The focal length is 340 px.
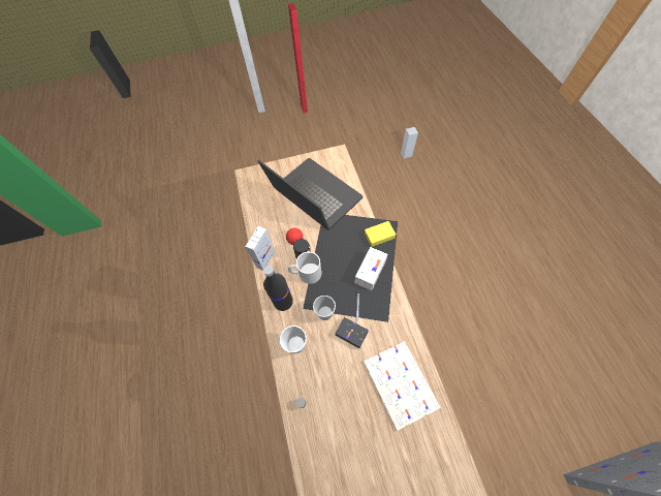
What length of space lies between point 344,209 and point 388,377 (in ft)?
2.301

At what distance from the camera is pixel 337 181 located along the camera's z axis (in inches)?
61.14

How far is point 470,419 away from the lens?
1893 mm

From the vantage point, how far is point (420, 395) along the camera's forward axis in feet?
3.718

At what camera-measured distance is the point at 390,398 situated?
1131 millimetres

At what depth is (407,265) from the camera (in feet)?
7.645

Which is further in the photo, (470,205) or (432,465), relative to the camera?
(470,205)

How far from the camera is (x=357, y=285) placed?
133.2 centimetres

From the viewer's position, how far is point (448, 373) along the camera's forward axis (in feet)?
6.575

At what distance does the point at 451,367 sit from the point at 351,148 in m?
1.812

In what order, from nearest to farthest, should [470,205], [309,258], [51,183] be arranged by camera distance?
[309,258]
[51,183]
[470,205]

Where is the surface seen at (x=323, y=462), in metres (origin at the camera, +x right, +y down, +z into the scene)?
(-0.021, 0.668, 1.067)

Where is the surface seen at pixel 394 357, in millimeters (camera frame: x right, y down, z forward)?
(221, 380, 1192)

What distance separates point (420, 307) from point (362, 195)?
1.014 meters

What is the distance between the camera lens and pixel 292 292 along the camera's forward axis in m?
1.326

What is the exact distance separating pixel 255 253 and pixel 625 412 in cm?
219.0

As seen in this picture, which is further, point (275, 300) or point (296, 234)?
point (296, 234)
